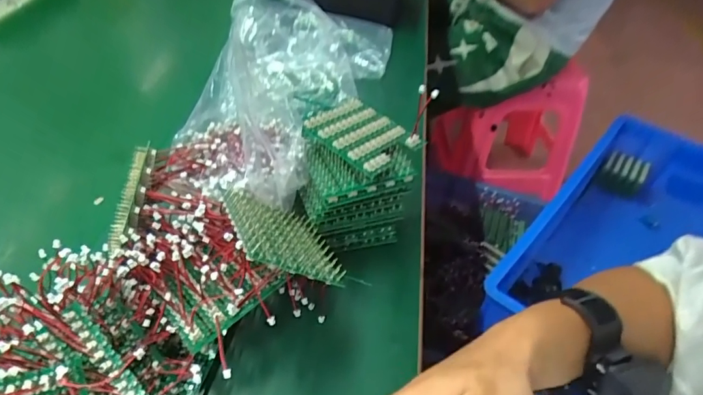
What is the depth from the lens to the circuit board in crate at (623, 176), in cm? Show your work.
Opposite edges: (601, 166), (644, 185)
True span across the view ≈ 11.2 cm
Span in the image = √((644 − 601)² + (185 − 166)²) = 47 px
Focal length ≈ 450 px
Depth = focal length × true span / span in the image = 450 × 11.2 / 47 = 107.2 cm
